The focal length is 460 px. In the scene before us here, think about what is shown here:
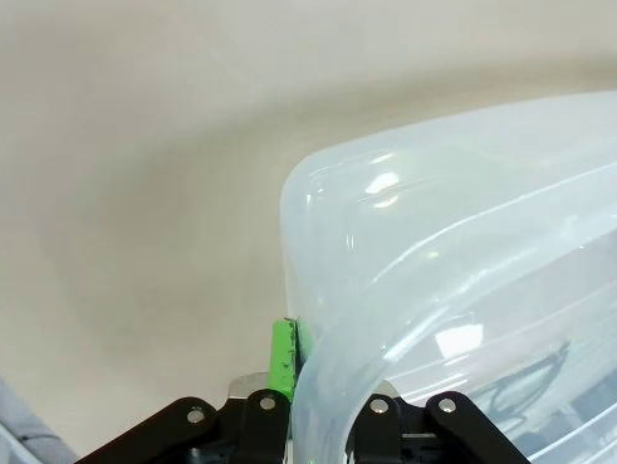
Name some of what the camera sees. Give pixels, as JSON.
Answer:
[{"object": "tub", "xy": [479, 237]}]

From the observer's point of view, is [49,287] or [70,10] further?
[49,287]

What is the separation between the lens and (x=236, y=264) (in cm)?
19.4

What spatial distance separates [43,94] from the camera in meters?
0.136

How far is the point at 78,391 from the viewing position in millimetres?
201

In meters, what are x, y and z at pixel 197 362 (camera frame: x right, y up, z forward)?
(-0.054, -0.065, 0.215)

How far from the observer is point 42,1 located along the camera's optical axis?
12.1 cm

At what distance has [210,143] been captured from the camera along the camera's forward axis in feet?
0.544

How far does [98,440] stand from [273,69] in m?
0.217

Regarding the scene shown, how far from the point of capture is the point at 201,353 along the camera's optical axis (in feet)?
0.697

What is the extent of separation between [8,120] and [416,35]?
0.160m

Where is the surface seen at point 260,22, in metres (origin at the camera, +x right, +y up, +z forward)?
(-0.016, 0.074, 0.149)

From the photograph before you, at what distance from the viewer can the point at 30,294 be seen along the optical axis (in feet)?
0.555

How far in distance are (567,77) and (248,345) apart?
215 millimetres

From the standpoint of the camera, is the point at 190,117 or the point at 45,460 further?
the point at 45,460

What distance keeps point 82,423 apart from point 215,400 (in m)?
0.076

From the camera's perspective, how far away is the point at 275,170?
0.179 meters

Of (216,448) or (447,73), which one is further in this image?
(447,73)
